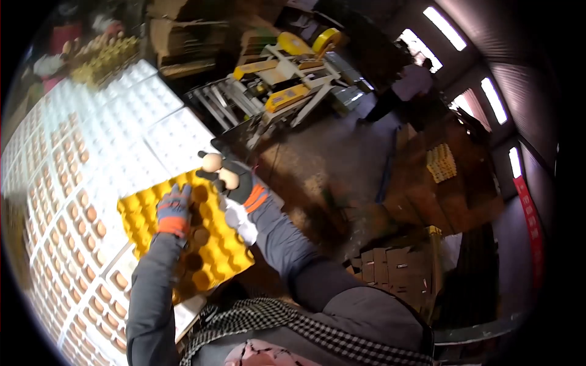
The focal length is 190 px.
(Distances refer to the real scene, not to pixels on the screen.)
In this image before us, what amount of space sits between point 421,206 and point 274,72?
6.084 ft

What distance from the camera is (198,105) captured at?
80.2 cm

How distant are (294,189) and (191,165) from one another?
1.179m

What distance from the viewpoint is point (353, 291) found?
0.704 ft

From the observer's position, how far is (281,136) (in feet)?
5.960

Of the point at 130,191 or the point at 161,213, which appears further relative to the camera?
the point at 130,191

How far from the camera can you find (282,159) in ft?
5.682

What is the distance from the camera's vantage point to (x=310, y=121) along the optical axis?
1927mm

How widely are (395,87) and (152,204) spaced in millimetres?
3062

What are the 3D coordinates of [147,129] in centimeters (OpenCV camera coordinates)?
(-45.3, -15.6, 48.4)

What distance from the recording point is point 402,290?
3.098ft

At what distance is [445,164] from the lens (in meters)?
1.456

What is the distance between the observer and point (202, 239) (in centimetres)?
41.2

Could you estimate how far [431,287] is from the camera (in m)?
0.793

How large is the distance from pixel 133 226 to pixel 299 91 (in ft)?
3.528

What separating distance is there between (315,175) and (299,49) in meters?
1.146

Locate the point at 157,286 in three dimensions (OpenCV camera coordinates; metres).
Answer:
(-0.217, 0.188, 0.222)

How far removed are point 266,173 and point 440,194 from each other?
1.822 meters

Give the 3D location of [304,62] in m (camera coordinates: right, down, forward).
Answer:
(0.122, -0.692, 0.979)
